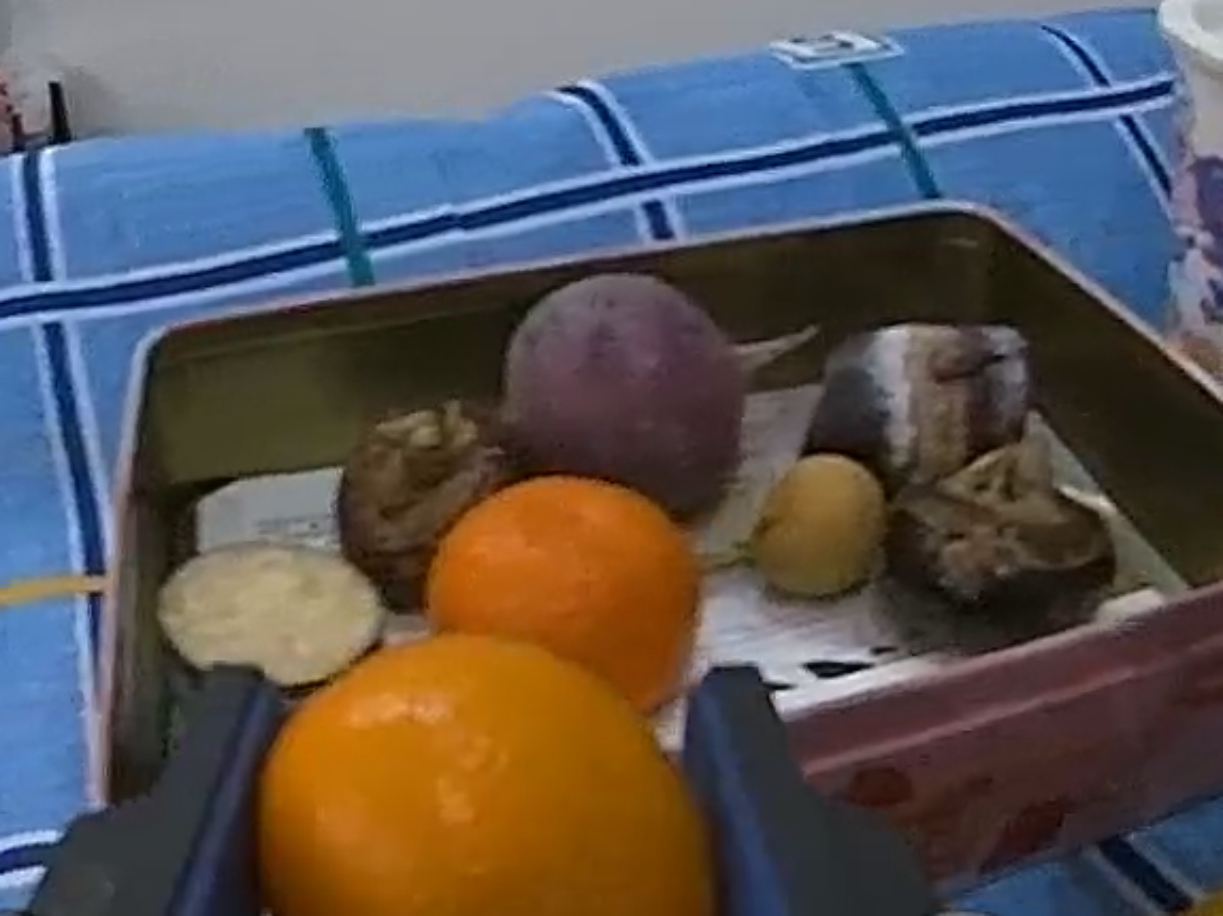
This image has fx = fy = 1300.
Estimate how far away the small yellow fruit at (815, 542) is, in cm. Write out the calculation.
Real size: about 2.7 cm
Opposite edges: (811, 596), (823, 454)
Size in the image = sqrt((823 - 811)^2 + (596 - 454)^2) = 143 px
Distance = focal length * real size / size in the image = 1300 * 2.7 / 143 = 24.5 cm
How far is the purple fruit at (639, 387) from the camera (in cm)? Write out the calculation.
Real size: about 4.9 cm
Opposite edges: (512, 345), (743, 422)
Size in the image = sqrt((743 - 512)^2 + (422 - 345)^2) = 243 px
Distance = focal length * real size / size in the image = 1300 * 4.9 / 243 = 26.2 cm
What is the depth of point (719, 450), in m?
0.262
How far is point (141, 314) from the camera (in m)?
0.313
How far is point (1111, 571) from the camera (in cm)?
22.2
